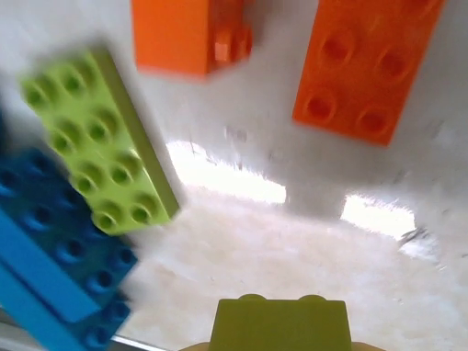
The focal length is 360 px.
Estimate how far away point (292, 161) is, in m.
0.13
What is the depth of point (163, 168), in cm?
13.9
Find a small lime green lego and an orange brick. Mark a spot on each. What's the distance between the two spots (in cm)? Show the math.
Small lime green lego: pixel (78, 96), depth ≈ 11.8 cm
Orange brick: pixel (368, 45), depth ≈ 9.7 cm
Offset across the image ≈ 9.0 cm
Depth offset = 11.8 - 9.7 = 2.1 cm
Distance = √(offset across the image² + depth offset²) = √(9.0² + 2.1²) = 9.2 cm
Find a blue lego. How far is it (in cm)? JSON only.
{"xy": [39, 229], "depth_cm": 12.9}
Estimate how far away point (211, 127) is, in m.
0.13
